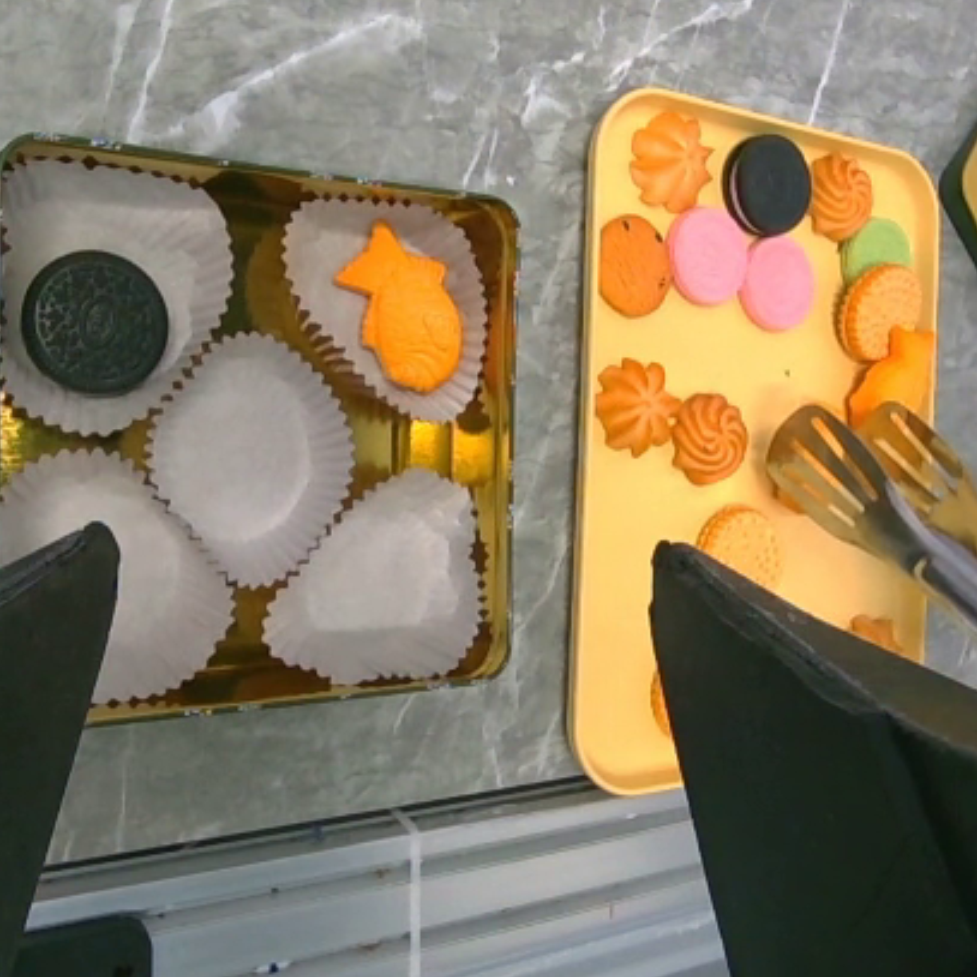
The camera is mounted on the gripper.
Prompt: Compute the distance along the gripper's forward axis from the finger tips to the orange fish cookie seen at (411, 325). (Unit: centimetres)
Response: about 17.2 centimetres

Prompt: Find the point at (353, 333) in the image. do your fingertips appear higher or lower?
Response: lower

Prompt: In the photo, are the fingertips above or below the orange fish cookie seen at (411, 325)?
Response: below

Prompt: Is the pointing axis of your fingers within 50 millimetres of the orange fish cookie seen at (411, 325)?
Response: no

